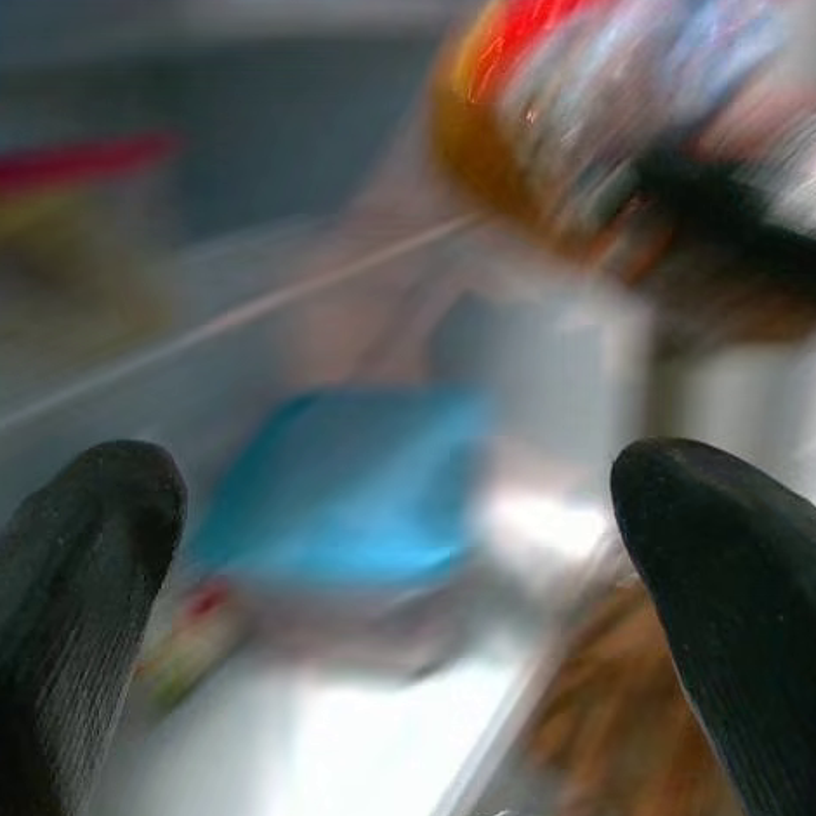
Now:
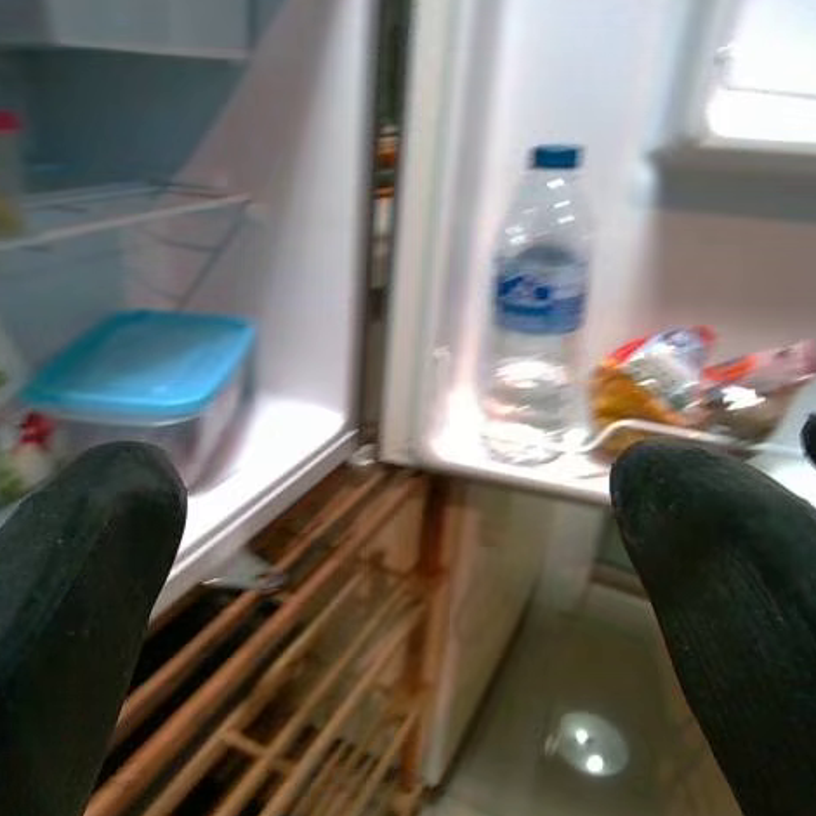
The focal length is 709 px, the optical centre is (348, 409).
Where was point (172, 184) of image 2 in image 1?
[349, 222]
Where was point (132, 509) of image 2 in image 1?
on the gripper
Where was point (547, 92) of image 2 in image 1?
out of view
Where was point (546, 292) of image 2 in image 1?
out of view
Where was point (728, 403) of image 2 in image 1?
out of view
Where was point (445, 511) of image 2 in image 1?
hidden
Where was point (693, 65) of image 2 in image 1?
out of view
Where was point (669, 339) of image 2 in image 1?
out of view
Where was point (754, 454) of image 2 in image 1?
out of view
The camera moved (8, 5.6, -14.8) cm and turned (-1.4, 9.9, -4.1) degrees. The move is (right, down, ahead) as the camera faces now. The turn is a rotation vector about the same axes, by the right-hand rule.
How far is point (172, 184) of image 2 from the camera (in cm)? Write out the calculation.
In image 1: (349, 222)
Lens distortion: small
With the camera's turn undone = (349, 222) rotated by (1.4, -9.9, 4.1) degrees = (239, 197)
Parallax in x = 239 − 172 = 67 px
Pixels from centre = 239 − 348 = -109 px
Depth = (focal length × move right − pixels from centre × move ahead) ÷ parallax = (709 × 8 − (-109) × (-14.8)) ÷ 67 = (5672 − 1613.2) ÷ 67 = 4058.8 ÷ 67 = 60.6 cm
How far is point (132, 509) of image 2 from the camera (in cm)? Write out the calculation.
In image 1: it moves with the camera, so can't triangulate
Estimated depth ≈ 8.1 cm
